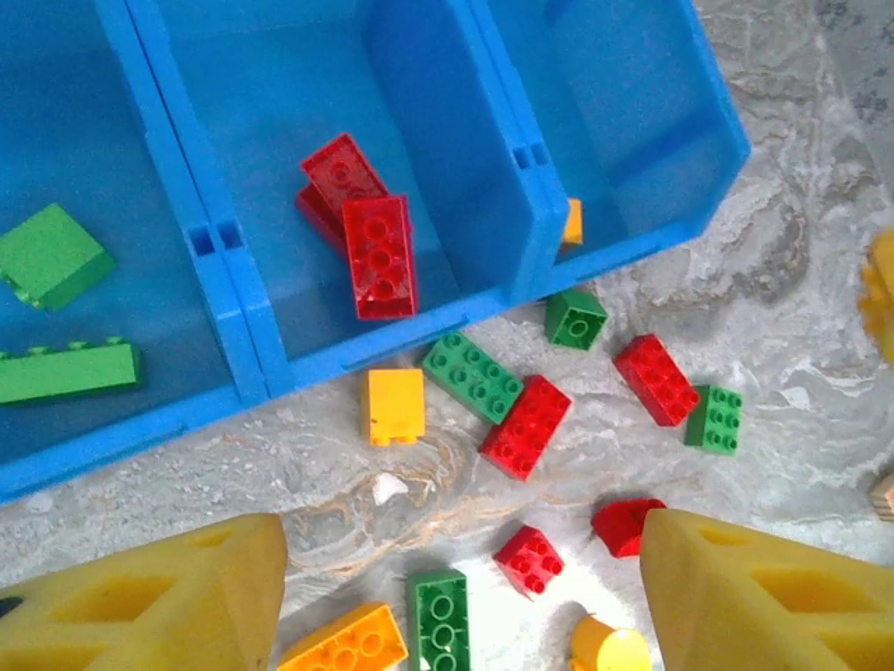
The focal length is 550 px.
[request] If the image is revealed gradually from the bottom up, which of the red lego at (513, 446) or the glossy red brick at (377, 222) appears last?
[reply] the glossy red brick
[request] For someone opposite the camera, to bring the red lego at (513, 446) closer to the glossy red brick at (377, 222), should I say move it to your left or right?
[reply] right
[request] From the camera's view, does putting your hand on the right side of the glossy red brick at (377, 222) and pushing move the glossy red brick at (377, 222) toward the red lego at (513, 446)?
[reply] no
